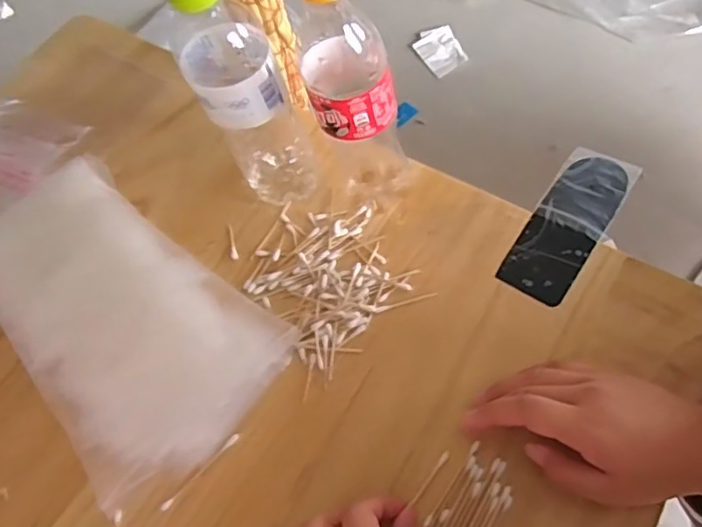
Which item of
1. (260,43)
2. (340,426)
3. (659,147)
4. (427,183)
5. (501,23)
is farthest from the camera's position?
(501,23)

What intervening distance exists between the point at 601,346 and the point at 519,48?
36.32 inches

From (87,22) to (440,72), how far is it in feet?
2.359

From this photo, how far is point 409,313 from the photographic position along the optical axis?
1.686 ft

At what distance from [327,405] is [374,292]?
0.099 m

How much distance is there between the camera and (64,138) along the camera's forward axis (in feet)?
2.104

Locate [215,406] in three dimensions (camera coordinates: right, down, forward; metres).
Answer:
(-0.097, 0.107, 0.490)

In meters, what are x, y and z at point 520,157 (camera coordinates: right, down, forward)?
(0.333, -0.205, 1.153)

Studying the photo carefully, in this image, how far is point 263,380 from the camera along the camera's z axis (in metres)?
0.499

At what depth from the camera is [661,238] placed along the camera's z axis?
1061 mm

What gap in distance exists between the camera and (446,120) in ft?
4.000

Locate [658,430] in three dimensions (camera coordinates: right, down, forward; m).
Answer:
(0.196, 0.106, 0.368)

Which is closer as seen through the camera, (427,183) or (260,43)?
(260,43)

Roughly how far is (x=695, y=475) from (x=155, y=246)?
43.6cm

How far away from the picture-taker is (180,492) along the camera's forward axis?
49.1 centimetres

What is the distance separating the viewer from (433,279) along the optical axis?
20.55 inches

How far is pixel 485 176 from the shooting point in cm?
115.6

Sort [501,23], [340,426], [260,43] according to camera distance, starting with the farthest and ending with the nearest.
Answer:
1. [501,23]
2. [340,426]
3. [260,43]

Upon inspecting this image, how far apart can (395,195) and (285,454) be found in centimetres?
23.9

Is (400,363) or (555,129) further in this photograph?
(555,129)

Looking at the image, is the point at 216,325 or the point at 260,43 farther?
the point at 216,325

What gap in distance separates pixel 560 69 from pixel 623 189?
770mm

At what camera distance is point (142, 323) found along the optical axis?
0.509 metres
